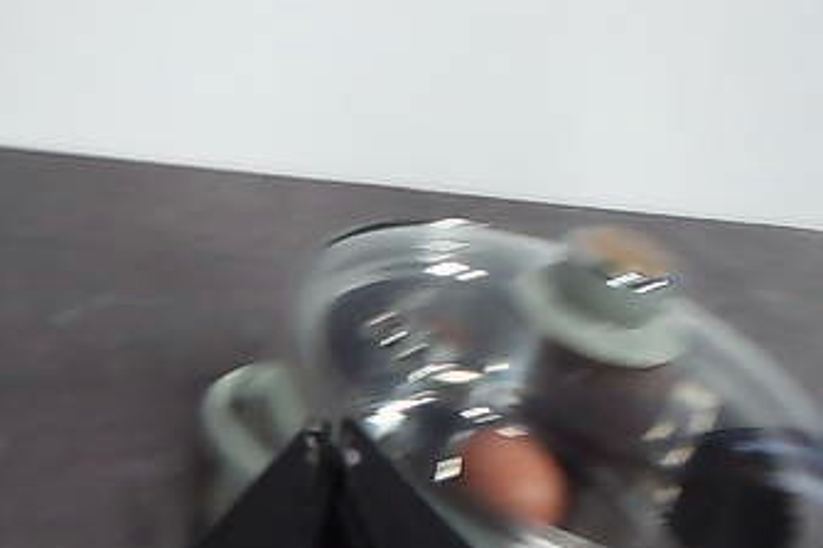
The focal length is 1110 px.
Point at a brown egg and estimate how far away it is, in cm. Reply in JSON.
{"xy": [512, 470], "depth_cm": 48.6}
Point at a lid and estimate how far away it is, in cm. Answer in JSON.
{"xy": [544, 379], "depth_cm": 46.2}
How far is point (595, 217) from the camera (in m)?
1.03
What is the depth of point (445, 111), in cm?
94.4
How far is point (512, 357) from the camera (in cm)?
50.7
